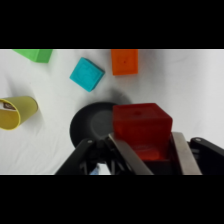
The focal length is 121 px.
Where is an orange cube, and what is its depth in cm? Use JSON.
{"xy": [124, 61], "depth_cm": 25.3}
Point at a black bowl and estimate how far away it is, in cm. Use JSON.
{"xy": [92, 125], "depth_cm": 35.2}
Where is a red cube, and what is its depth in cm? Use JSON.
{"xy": [142, 125], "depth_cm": 10.4}
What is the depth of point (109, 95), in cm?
32.5
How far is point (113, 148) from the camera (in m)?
0.098
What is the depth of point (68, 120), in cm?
35.7
